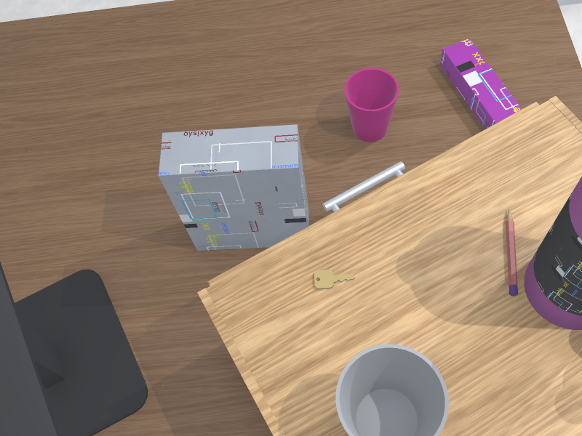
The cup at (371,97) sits 98.0 centimetres from the camera.
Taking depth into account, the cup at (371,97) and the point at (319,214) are 19.6 centimetres apart.
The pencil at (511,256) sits 65.7 centimetres from the camera.
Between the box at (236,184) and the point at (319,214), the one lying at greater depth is the point at (319,214).
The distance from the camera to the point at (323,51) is 107.7 centimetres.
